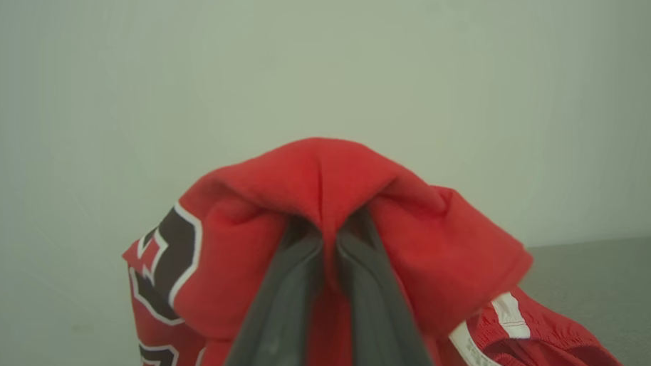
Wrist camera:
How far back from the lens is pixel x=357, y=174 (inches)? It's 3.6 in away.
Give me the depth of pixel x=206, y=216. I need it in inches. Estimated at 4.2 in.
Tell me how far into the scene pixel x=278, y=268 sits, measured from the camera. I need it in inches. Around 3.1 in.
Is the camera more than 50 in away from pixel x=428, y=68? no
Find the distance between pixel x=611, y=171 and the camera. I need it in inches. Maybe 24.4 in.
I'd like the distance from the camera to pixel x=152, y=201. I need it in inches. 22.4 in, roughly.
